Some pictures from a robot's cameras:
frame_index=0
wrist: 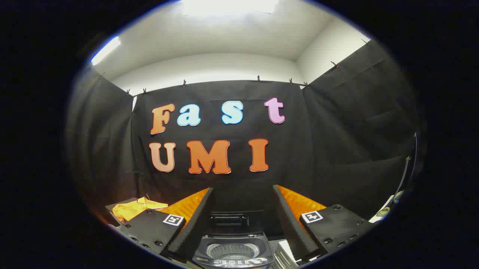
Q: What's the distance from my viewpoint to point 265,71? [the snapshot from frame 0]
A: 1788 millimeters or so.
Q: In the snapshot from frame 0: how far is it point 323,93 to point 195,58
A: 2262 millimeters
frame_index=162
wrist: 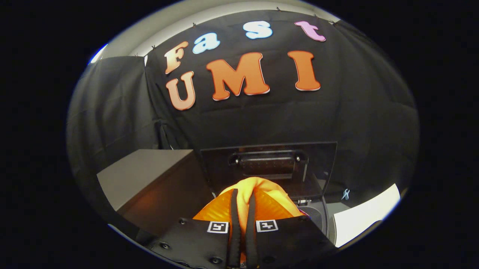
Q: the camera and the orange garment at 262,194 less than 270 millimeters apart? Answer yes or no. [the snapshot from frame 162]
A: Yes.
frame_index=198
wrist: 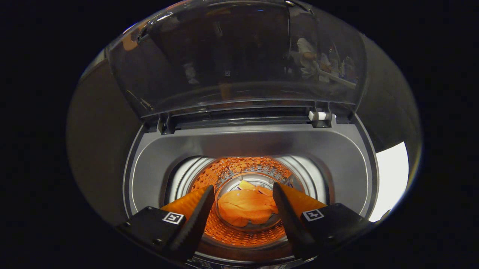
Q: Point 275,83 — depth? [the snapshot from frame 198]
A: Roughly 169 millimeters.
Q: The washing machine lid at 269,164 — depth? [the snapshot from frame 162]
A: Somewhere near 351 millimeters.
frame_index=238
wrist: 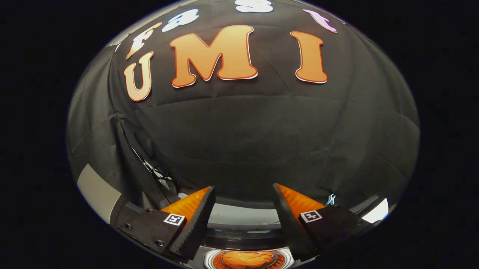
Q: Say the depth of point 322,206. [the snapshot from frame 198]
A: Close to 77 millimeters.
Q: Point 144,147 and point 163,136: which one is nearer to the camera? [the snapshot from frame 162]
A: Point 144,147 is nearer.
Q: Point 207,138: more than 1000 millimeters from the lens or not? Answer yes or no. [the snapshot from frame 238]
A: No.
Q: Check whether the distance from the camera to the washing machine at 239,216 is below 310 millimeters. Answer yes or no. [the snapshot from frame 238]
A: No.
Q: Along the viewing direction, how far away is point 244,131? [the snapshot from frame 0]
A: It's 1073 millimeters away.
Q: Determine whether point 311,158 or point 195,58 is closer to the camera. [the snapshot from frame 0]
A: The closer one is point 311,158.
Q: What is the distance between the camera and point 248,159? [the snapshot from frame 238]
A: Its depth is about 638 millimeters.
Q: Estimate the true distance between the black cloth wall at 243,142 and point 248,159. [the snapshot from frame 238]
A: Looks like 132 millimeters.
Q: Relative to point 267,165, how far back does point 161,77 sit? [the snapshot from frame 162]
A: It's 472 millimeters farther away.
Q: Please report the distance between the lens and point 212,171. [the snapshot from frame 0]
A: That's 984 millimeters.
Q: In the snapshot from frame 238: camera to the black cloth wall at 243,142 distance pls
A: It's roughly 582 millimeters from the lens.
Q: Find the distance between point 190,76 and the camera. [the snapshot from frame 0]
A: That's 1589 millimeters.
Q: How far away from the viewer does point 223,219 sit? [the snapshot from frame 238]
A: About 716 millimeters from the camera.
